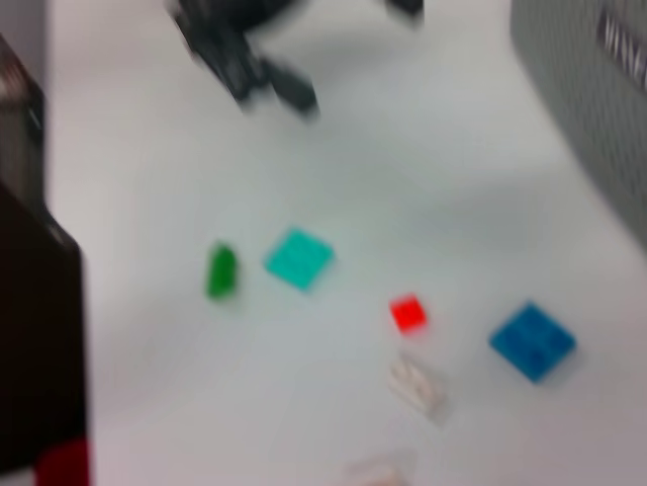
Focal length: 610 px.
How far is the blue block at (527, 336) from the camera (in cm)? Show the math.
True span ≈ 3.1 cm
Opposite edges: (510, 319), (556, 365)
Span in the image = √((556 − 510)² + (365 − 319)²) = 65 px
Depth = focal length × true span ÷ span in the image = 610 × 3.1 ÷ 65 = 29.1 cm
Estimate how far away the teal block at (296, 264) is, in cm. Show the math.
True span ≈ 3.2 cm
Opposite edges: (286, 282), (312, 236)
Span in the image = √((312 − 286)² + (282 − 236)²) = 53 px
Depth = focal length × true span ÷ span in the image = 610 × 3.2 ÷ 53 = 36.8 cm
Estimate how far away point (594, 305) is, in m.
0.325
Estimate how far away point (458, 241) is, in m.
0.356
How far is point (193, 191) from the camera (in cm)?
40.5
